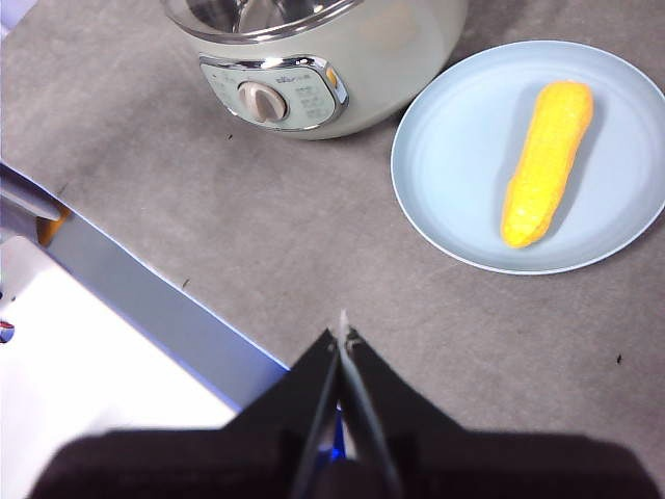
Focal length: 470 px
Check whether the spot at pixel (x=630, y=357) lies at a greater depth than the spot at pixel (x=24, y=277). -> No
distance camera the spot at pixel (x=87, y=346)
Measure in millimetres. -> 437 mm
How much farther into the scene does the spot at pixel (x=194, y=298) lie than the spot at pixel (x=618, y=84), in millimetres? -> 61 mm
